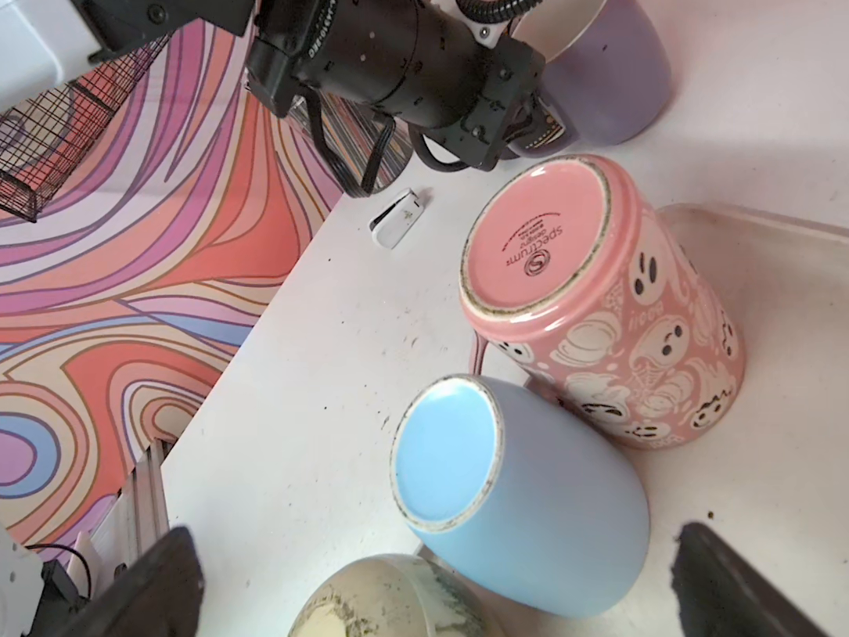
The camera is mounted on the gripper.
Do you know how far the fingertips are from the small white stick at (397, 216) in cm? Format: JSON

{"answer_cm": 43.6}

Do you know how far the fingertips are from the purple mug at (598, 53) in cm? Format: JSON

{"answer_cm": 31.6}

Do you know how far the fingertips are from the blue mug at (520, 502) in cm? Format: JSON

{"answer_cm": 10.6}

